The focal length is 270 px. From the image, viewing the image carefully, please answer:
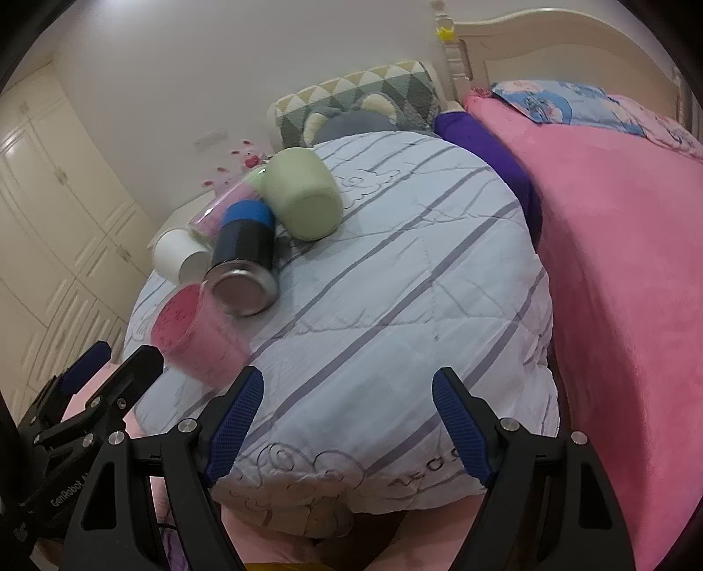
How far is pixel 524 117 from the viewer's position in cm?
60.6

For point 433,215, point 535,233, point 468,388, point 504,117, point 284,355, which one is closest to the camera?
point 468,388

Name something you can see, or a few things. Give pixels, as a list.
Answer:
- pink bed (623, 272)

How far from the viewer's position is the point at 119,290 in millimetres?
1428

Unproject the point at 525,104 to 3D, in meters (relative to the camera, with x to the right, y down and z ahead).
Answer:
(0.613, -0.671, 0.587)

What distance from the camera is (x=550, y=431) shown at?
18.6 centimetres

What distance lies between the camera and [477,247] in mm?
188

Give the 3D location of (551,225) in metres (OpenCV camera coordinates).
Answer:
(0.423, -0.157, 0.427)

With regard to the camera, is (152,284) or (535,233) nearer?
(152,284)

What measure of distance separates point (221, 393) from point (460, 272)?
20.4cm

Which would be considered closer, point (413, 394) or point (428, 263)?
point (413, 394)

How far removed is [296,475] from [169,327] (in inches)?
5.72

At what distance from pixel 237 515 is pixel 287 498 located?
120 mm

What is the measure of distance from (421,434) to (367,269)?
0.421 ft

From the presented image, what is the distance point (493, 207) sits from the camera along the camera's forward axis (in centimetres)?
20.9

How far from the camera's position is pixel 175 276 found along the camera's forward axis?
0.255 meters

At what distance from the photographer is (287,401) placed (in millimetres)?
165

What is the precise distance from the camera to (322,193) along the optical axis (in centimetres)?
22.8
